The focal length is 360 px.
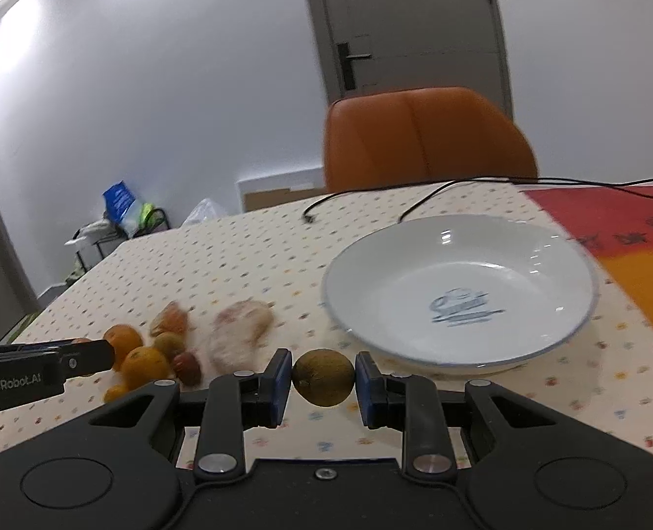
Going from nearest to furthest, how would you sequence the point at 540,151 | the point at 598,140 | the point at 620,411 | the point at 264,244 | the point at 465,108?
the point at 620,411, the point at 264,244, the point at 465,108, the point at 598,140, the point at 540,151

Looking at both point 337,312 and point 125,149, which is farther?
point 125,149

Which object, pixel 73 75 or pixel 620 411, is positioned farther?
pixel 73 75

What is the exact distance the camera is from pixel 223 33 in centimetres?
144.0

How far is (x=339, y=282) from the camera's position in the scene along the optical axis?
0.918 ft

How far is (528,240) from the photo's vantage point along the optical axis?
0.938ft

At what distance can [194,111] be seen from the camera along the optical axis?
162.5 centimetres

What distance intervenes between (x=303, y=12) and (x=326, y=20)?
11.8cm

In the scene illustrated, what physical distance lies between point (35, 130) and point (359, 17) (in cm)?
205.2

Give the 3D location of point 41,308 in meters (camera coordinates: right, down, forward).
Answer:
(-2.126, 0.316, 2.112)

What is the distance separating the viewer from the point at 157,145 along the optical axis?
1.712 meters

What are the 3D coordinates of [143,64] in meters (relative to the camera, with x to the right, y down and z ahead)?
(-0.941, -1.037, 1.515)

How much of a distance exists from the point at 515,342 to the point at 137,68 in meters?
2.025

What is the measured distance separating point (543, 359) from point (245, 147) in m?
1.703

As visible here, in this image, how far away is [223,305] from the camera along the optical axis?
1.130 feet

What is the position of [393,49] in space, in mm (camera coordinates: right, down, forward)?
(301, -967, 1424)

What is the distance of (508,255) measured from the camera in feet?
0.969

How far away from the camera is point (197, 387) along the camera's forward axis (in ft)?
0.804

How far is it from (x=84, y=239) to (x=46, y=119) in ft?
2.836

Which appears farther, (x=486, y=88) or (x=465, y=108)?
(x=486, y=88)

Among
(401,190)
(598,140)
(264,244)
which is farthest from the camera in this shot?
(598,140)

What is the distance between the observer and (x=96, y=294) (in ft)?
1.404

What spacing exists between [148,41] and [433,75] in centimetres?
142.0
